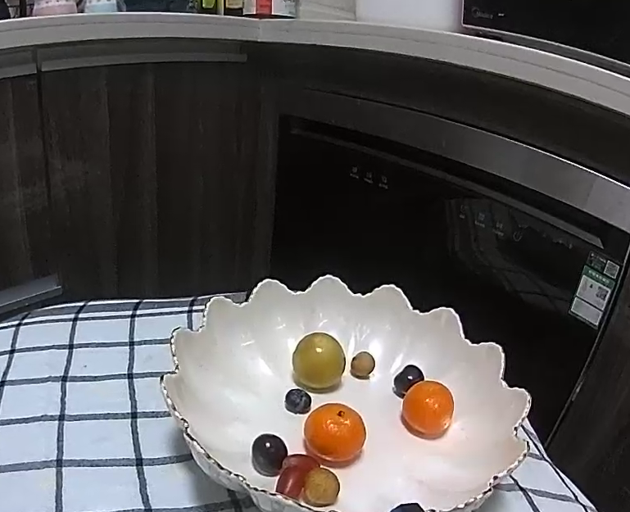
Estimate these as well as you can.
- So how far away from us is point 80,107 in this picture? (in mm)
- 647mm
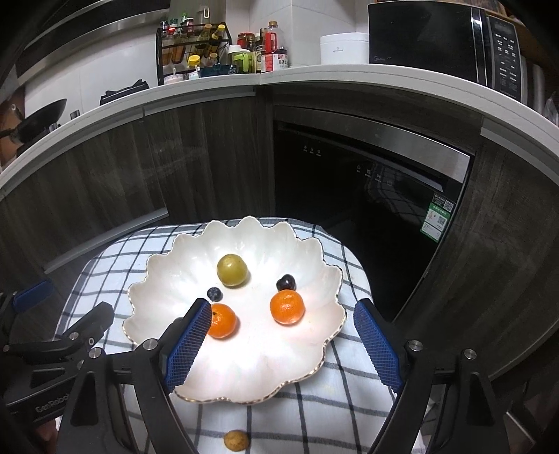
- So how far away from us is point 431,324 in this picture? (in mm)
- 391mm
